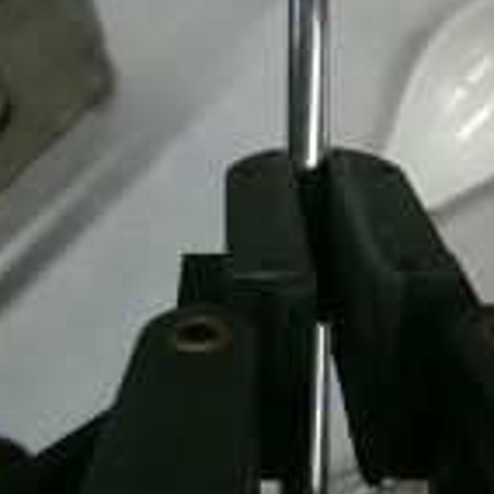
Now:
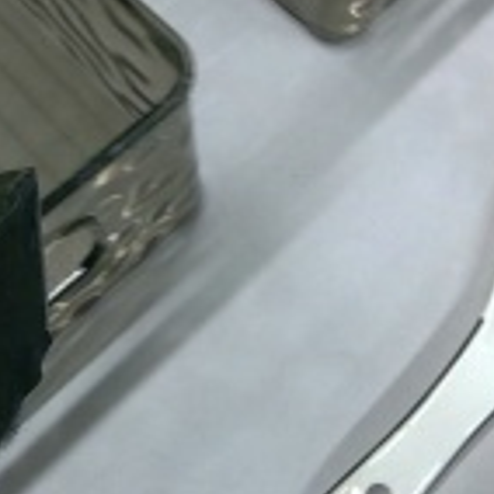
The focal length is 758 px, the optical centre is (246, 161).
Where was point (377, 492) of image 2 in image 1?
hidden
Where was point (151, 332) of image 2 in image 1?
[72, 203]
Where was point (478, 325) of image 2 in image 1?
hidden
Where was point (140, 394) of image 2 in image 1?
[64, 259]
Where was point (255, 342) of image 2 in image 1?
[171, 206]
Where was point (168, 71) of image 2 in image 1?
out of view
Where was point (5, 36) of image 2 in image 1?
out of view
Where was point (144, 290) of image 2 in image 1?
[64, 166]
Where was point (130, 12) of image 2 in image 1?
out of view
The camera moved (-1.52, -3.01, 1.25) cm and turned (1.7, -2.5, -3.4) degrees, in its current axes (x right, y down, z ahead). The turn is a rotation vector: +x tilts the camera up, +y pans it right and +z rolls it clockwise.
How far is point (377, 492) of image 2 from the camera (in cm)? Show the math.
In image 1: hidden, so can't triangulate
Depth by eye: about 18.6 cm
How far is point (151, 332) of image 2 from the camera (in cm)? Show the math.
In image 1: (72, 203)
Lens distortion: small
Corrected for the turn = (72, 203) rotated by (-1.7, 2.5, 3.4) degrees = (103, 216)
Disparity in y = 216 - 332 = -116 px
Pixels from centre = 216 - 161 = 55 px
Depth = (focal length * move down - pixels from centre * move ahead) / disparity = (758 * (-3.01) - 55 * 1.25) / (-116) = (-2281.58 - 68.75) / (-116) = -2350.33 / (-116) = 20.3 cm
